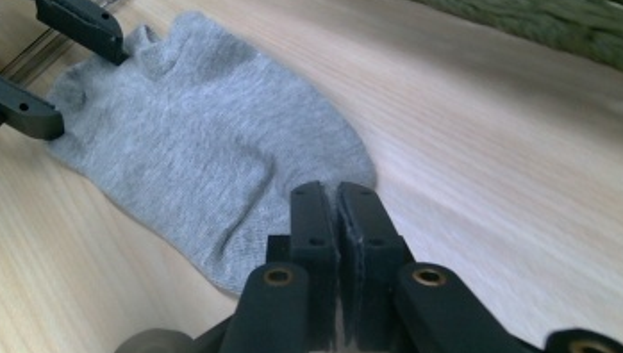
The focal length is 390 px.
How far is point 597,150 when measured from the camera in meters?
0.110

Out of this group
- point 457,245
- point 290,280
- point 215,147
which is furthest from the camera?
point 215,147

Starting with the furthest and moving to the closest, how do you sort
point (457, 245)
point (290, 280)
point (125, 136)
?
point (125, 136)
point (457, 245)
point (290, 280)

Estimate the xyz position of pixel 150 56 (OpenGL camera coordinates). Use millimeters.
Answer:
(-70, 52, -166)

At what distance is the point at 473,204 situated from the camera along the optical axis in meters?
0.112

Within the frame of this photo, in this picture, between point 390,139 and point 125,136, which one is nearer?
point 390,139

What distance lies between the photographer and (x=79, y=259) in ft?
0.450

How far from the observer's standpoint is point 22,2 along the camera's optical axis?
0.759ft

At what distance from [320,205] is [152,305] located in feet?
0.236

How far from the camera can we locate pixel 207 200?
0.383 ft

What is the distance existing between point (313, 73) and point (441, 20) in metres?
0.051

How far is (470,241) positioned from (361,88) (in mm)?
65

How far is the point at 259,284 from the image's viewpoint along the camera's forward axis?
6.2 cm

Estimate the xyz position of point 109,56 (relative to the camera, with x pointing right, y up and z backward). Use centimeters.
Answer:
(-9.0, 5.4, -17.0)

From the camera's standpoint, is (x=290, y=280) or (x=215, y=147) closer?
(x=290, y=280)

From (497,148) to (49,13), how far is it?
0.185 metres

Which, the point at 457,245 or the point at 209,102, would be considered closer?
the point at 457,245

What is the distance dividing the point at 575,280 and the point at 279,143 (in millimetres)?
85

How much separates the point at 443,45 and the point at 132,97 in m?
0.124

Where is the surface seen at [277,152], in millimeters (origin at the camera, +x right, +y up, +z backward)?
(-10, 7, -115)

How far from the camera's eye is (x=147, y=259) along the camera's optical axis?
130mm

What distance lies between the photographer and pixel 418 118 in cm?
12.9

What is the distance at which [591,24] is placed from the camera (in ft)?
0.377
